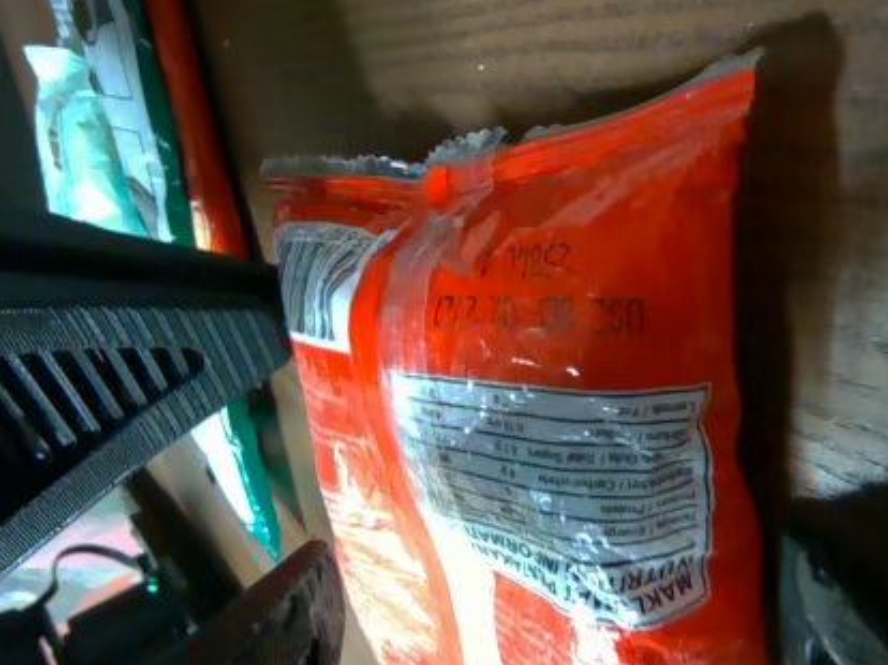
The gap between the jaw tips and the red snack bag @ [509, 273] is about 4.5 centimeters.
